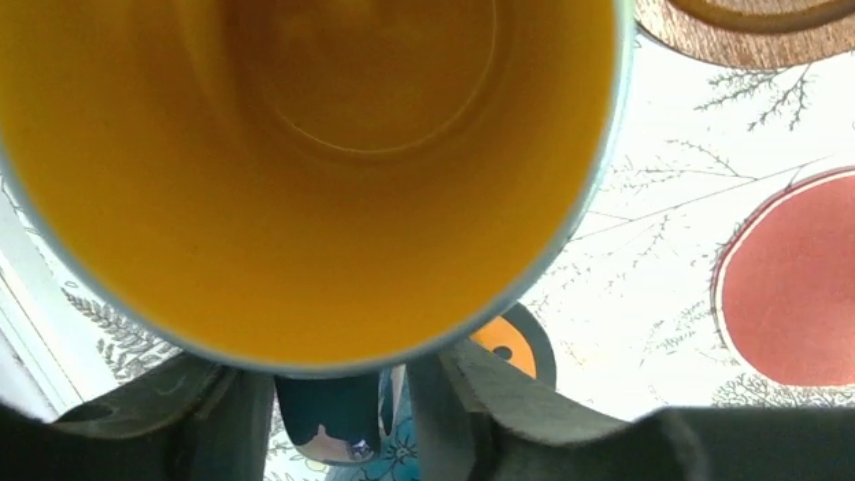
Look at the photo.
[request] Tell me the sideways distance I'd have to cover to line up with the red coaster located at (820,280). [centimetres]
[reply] Right 16.7cm.
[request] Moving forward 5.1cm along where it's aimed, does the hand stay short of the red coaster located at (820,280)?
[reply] No.
